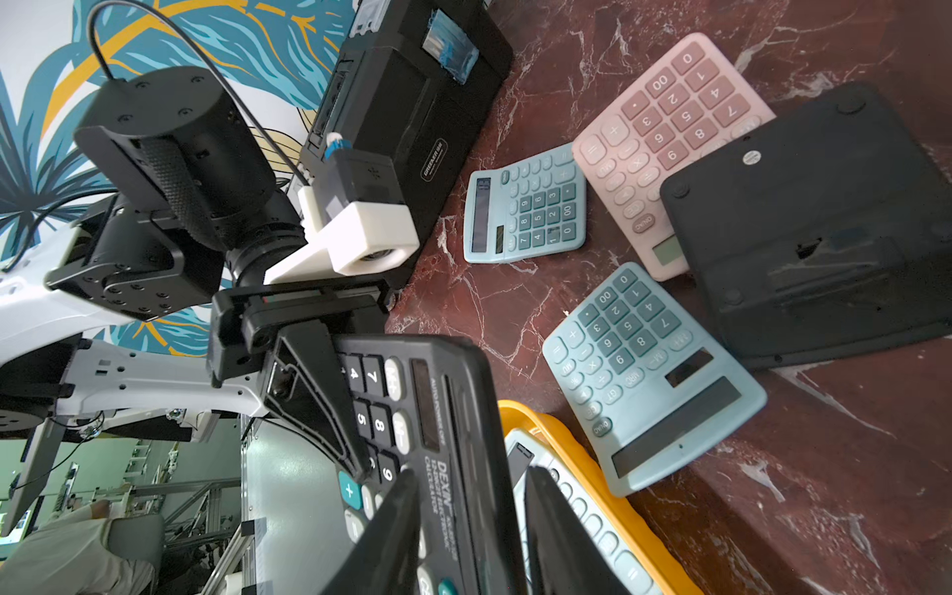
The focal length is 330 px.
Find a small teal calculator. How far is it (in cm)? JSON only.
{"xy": [525, 211], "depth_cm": 38.8}
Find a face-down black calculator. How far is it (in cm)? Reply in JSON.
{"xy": [813, 226], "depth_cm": 19.7}
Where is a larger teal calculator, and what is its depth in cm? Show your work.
Location: (649, 376)
Edge pixels: (572, 312), (700, 455)
Span in the image = sqrt((700 - 572)**2 + (455 - 312)**2) = 192 px
Actual span ~ 14.6 cm
Distance = focal length * actual span / span in the image = 330 * 14.6 / 192 = 25.1 cm
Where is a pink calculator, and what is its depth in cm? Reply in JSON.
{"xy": [664, 134], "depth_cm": 26.8}
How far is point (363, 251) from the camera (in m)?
0.140
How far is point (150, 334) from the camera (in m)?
0.669
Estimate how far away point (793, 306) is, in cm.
20.0
